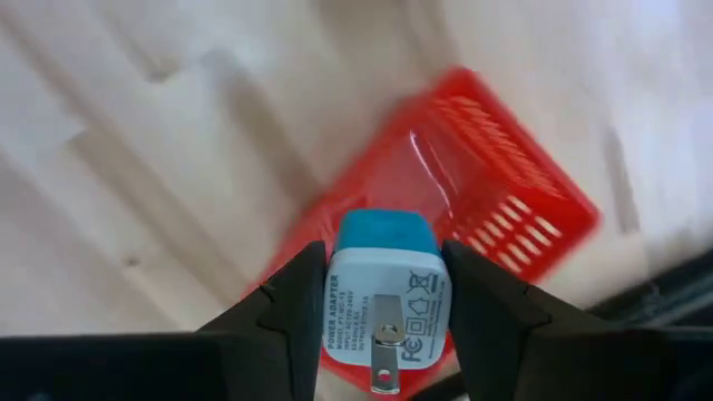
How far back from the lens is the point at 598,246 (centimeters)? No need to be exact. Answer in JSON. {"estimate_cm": 27}
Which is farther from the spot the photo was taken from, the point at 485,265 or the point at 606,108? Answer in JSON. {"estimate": "point at 606,108"}
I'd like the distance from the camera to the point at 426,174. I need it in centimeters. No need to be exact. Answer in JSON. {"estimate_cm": 22}
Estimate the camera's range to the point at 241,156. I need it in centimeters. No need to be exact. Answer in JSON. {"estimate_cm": 20}
